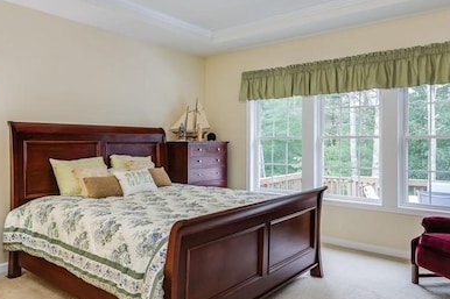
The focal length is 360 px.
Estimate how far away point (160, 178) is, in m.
4.273
